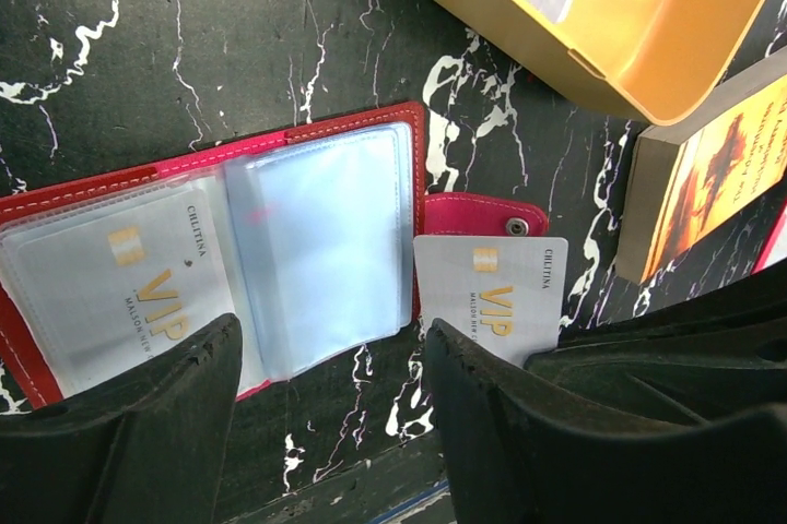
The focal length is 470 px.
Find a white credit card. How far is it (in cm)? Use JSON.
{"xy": [491, 277], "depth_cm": 17.8}
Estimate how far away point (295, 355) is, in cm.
19.4
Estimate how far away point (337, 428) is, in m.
0.246
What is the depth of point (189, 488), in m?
0.096
